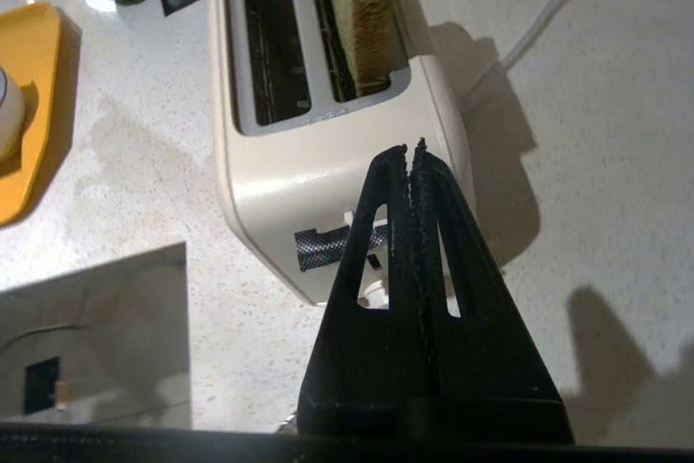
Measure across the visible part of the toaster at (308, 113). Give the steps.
Real size ≈ 12.3 cm
Endpoints: (213, 147), (440, 66)
Apparent size = √((440 − 213)² + (147 − 66)²) = 241 px
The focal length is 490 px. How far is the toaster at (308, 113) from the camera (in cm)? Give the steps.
Depth = focal length × real size / apparent size = 490 × 12.3 / 241 = 25.0 cm
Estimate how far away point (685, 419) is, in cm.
29.7
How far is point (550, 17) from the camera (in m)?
0.455
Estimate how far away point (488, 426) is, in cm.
6.3
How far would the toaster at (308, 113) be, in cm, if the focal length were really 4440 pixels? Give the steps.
Depth = focal length × real size / apparent size = 4440 × 12.3 / 241 = 226.6 cm
